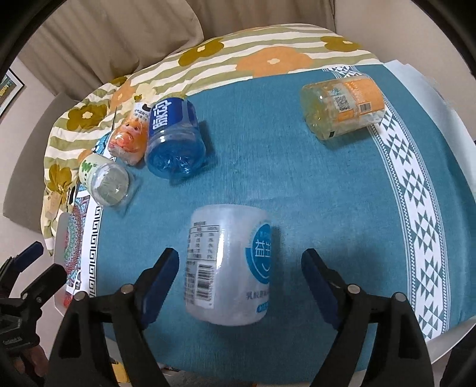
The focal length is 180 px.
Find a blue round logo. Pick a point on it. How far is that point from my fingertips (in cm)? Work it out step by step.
Where the fingertips would meet: pixel (240, 253), depth: about 12.9 cm
Blue round logo: pixel (260, 254), depth: about 10.7 cm
Forward = object depth - fingertip depth = 10.7 - 12.9 = -2.2 cm
Right of the fingertips: about 1.2 cm
Down from the fingertips: about -0.5 cm
Straight-line distance = sqrt(forward^2 + right^2 + down^2) = sqrt((-2.2)^2 + 1.2^2 + (-0.5)^2) = 2.6 cm
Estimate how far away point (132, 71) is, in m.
1.00
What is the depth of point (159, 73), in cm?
74.1
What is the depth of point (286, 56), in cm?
52.4
